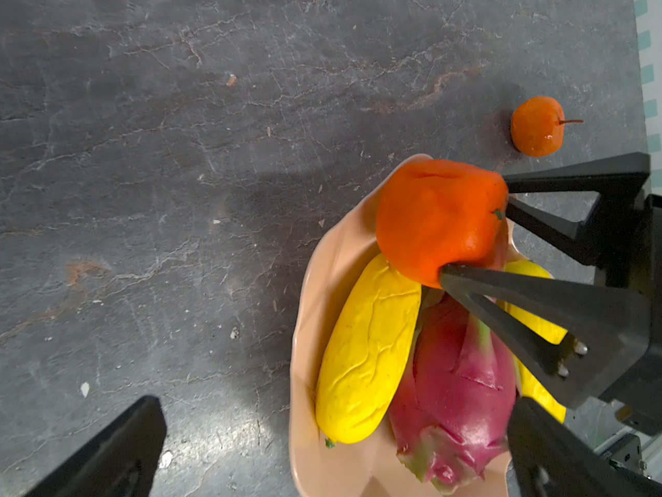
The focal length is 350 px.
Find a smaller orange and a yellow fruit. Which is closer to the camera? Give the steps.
Smaller orange: pixel (539, 122), depth ≈ 36.8 cm
Yellow fruit: pixel (367, 352), depth ≈ 20.3 cm
Depths: 20.3 < 36.8
Closer: yellow fruit
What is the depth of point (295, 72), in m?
0.262
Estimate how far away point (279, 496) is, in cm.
23.3
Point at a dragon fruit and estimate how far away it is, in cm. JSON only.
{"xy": [457, 391], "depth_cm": 21.1}
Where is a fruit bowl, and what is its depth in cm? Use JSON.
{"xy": [356, 480], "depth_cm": 22.1}
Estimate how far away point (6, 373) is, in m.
0.171
